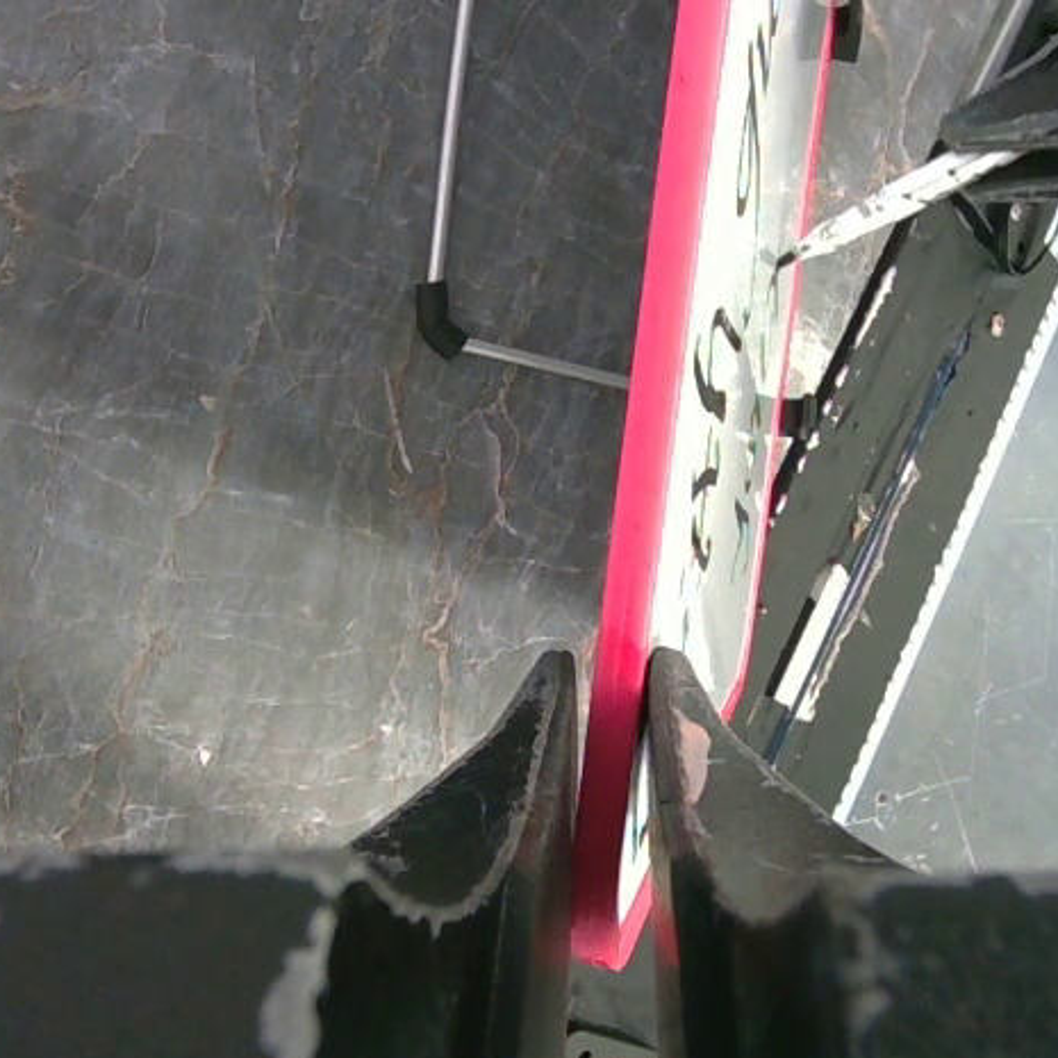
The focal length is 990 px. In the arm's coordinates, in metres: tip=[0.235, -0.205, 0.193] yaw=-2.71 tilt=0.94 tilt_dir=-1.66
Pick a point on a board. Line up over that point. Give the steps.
Board: at (717, 85)
Going straight down, the gripper lands at: (270, 558)
Offset right in the image: about 0.002 m
Offset up in the image: about 0.079 m
Image right, in the arm's axes = (cos(yaw), sin(yaw)) = (cos(-2.71), sin(-2.71)) = (-0.908, -0.418)
Image up, in the arm's axes = (-sin(yaw), cos(yaw)) = (0.418, -0.908)
Move = offset right * image right + offset up * image up = 0.002 * (-0.908, -0.418) + 0.079 * (0.418, -0.908) = (0.031, -0.073) m
Goal = tip + move = (0.235, -0.205) + (0.031, -0.073) = (0.266, -0.278) m
Length of the move = sqrt(0.031^2 + (-0.073)^2) = 0.079 m
Lined up already (within 0.02 m)? 0.079 >= 0.02, so no
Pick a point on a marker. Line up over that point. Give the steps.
Marker: at (952, 169)
Going straight down, the gripper lands at: (270, 558)
Offset right in the image: about 0.146 m
Offset up in the image: about 0.106 m
Image right, in the arm's axes = (cos(yaw), sin(yaw)) = (cos(-2.71), sin(-2.71)) = (-0.908, -0.418)
Image up, in the arm's axes = (-sin(yaw), cos(yaw)) = (0.418, -0.908)
Move = offset right * image right + offset up * image up = 0.146 * (-0.908, -0.418) + 0.106 * (0.418, -0.908) = (-0.088, -0.157) m
Goal = tip + move = (0.235, -0.205) + (-0.088, -0.157) = (0.147, -0.362) m
Length of the move = sqrt((-0.088)^2 + (-0.157)^2) = 0.180 m
Lined up already (within 0.02 m)? 0.180 >= 0.02, so no
